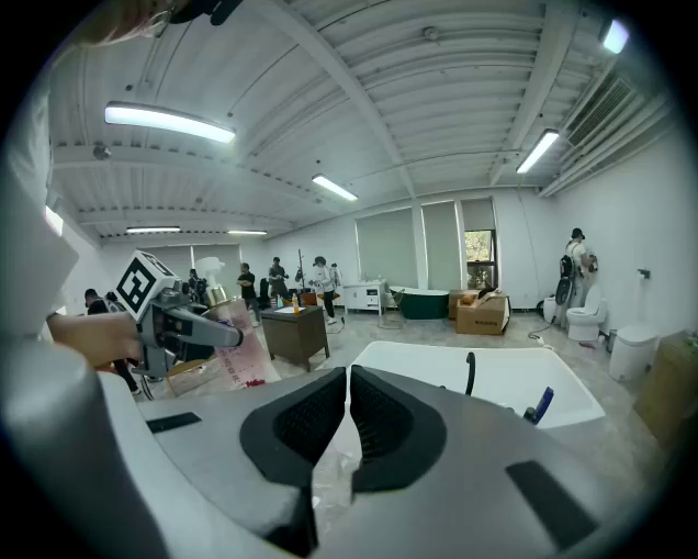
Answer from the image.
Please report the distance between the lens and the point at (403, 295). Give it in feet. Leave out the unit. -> 11.2
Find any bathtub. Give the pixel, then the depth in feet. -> (411, 368), 4.2ft
